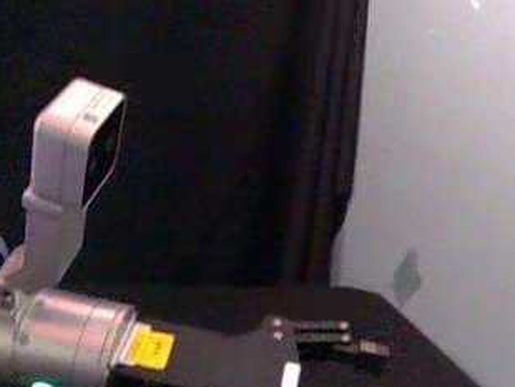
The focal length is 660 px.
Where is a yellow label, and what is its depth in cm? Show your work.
Location: (152, 347)
Endpoints: (132, 343), (170, 356)
Span in the image = sqrt((170 - 132)**2 + (356 - 343)**2) = 40 px
Actual span ~ 2.2 cm
Depth = focal length * actual span / span in the image = 660 * 2.2 / 40 = 36.3 cm
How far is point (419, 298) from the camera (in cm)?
79.1
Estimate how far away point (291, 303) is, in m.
0.819
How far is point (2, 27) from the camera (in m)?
0.787
